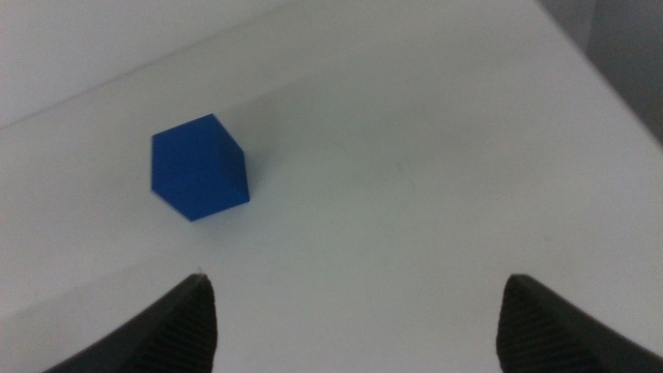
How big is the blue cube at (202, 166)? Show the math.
Real size ≈ 7.8 cm
Edge pixels: (151, 185), (242, 153)
Apparent size = √((242 - 151)² + (185 - 153)²) = 96 px
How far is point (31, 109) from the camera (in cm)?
52.0
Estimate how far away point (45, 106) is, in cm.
52.1
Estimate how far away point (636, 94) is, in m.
0.56
